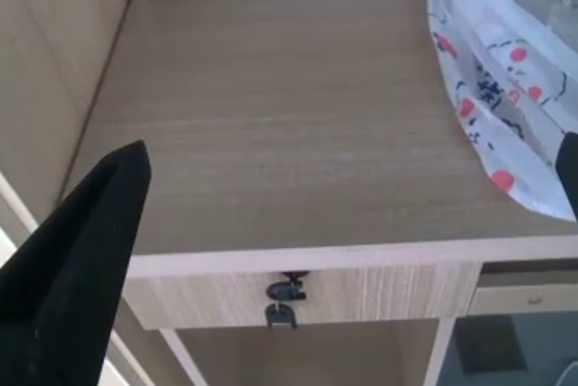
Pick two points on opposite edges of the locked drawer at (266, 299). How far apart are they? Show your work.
True size ≈ 27.9 cm
Opposite edges: (130, 305), (473, 290)
Apparent size = √((473 - 130)² + (305 - 290)²) = 343 px
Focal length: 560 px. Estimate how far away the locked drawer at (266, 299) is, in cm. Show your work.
Depth = focal length × true size / apparent size = 560 × 27.9 / 343 = 45.6 cm
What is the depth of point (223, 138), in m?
0.439
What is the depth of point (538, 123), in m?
0.351
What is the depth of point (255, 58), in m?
0.495
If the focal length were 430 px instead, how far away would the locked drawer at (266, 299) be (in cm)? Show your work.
Depth = focal length × true size / apparent size = 430 × 27.9 / 343 = 35.0 cm
